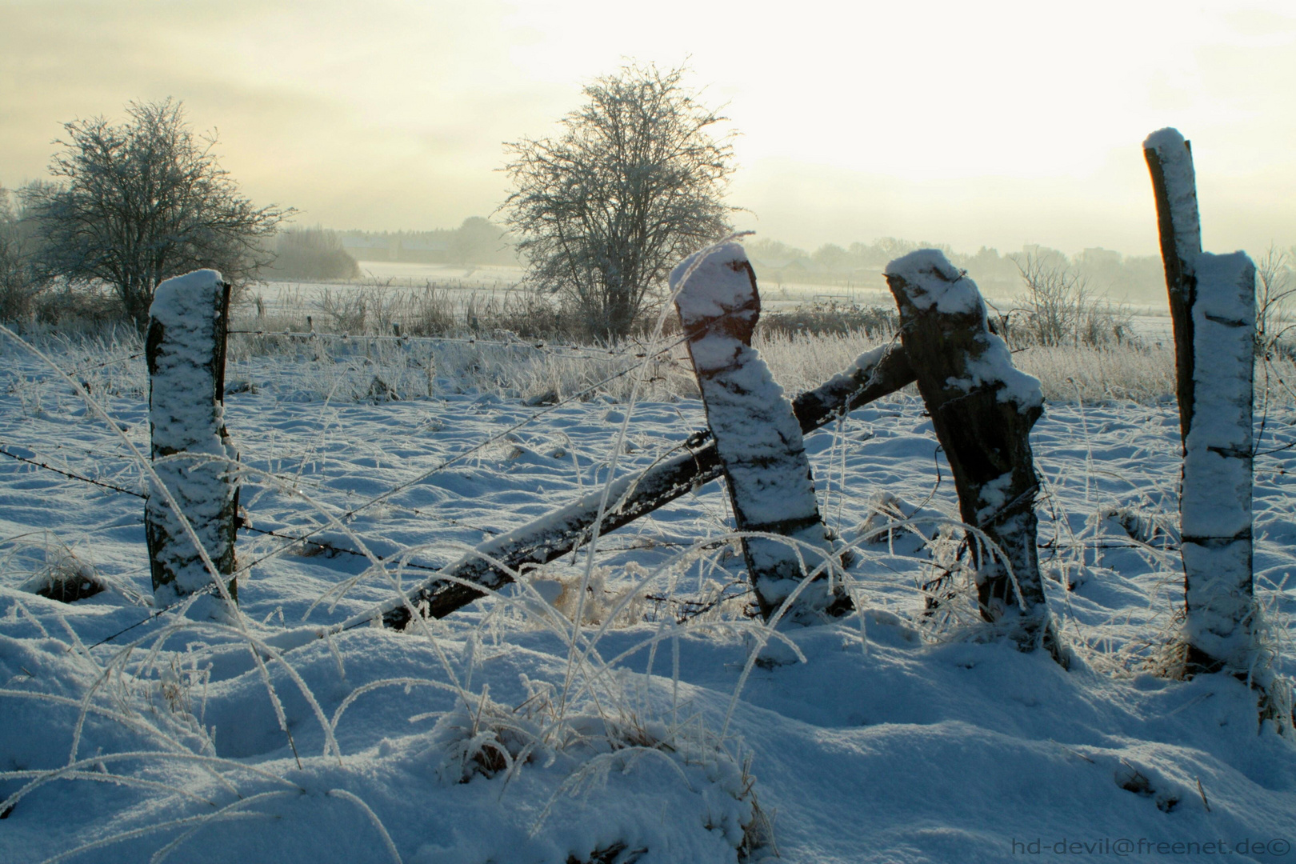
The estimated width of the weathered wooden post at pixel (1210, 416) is 0.19 m.
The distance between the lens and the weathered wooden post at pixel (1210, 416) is 2.32 m.
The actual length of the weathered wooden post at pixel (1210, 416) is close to 1.55 m.
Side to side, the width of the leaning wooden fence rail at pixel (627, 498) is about 0.12 m.
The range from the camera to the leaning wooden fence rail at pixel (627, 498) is 2.21 m.
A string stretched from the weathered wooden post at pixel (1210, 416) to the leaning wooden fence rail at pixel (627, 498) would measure 1.70 m.
